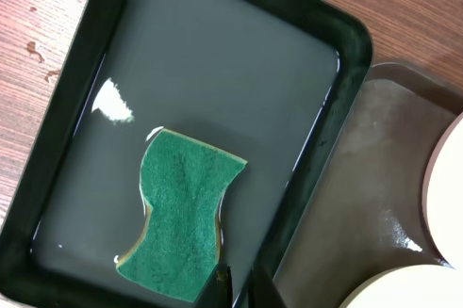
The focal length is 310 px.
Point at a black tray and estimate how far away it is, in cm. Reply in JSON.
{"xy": [43, 276], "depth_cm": 23.6}
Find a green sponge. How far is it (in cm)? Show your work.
Location: (190, 170)
Edge pixels: (157, 291), (199, 141)
Size in pixels = sqrt((199 - 157)**2 + (291 - 141)**2) = 156 px
Real size ~ 11.5 cm
Distance = focal length * real size / size in pixels = 310 * 11.5 / 156 = 22.9 cm
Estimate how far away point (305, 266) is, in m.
0.27
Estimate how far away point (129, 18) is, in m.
0.23
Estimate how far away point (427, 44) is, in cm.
26.1
